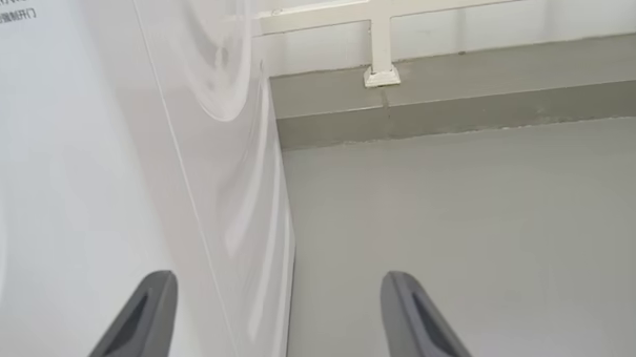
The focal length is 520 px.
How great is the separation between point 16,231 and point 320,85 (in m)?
1.016

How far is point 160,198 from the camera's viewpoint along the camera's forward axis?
0.847ft

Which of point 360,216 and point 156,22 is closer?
point 156,22

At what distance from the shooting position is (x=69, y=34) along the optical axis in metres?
0.205

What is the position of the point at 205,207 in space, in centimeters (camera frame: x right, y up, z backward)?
(-7.5, -1.9, -33.7)

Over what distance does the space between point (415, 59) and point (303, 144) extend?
1.240ft

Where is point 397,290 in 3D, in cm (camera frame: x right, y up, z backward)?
(1.5, -2.2, -10.1)

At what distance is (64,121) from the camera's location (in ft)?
0.730

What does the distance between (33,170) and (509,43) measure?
1.258m

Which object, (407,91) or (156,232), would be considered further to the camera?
(407,91)

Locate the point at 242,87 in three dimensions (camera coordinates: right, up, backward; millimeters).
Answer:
(-75, 86, -504)

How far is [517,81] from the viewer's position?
3.676 ft

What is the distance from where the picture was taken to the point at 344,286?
737 mm

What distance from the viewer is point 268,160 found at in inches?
24.59

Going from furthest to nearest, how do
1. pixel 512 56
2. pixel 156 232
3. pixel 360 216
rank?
pixel 512 56, pixel 360 216, pixel 156 232

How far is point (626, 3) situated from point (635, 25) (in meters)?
0.059

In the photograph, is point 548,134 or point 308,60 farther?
point 308,60

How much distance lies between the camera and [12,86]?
0.215m

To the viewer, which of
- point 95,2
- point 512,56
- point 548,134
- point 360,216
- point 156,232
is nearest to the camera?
point 95,2

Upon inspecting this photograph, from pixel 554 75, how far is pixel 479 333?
2.269 feet

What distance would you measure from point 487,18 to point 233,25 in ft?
3.053

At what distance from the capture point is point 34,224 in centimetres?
25.0

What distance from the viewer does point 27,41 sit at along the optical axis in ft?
0.678
